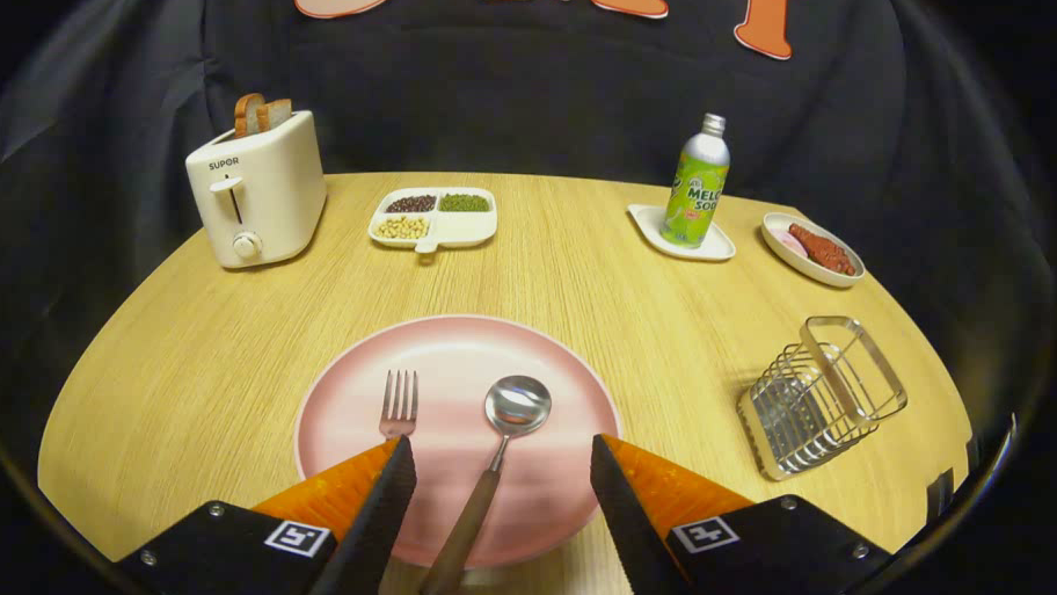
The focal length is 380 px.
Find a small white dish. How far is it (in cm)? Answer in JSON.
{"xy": [717, 249], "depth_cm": 44.2}
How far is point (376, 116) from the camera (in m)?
0.653
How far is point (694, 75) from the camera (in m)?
0.541
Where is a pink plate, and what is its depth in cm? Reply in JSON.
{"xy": [460, 352], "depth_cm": 28.3}
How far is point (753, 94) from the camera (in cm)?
54.1
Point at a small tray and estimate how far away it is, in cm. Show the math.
Location: (460, 230)
Edges: (371, 220), (496, 220)
Span in the image = 496 - 371 = 125 px
Actual span: about 15.6 cm
Depth = focal length * actual span / span in the image = 380 * 15.6 / 125 = 47.4 cm
